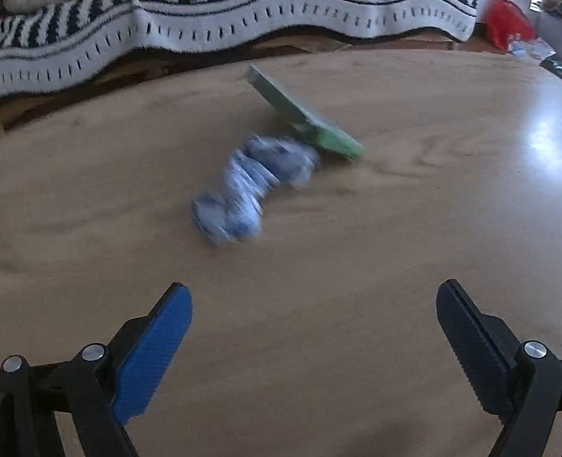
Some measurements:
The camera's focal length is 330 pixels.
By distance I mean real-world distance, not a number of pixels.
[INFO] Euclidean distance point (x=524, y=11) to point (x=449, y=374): 276.2 centimeters
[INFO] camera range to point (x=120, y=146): 25.7 centimeters
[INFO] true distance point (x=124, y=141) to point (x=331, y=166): 18.4 centimeters
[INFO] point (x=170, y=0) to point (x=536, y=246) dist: 82.0 centimeters
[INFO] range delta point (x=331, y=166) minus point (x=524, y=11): -126.3 centimeters
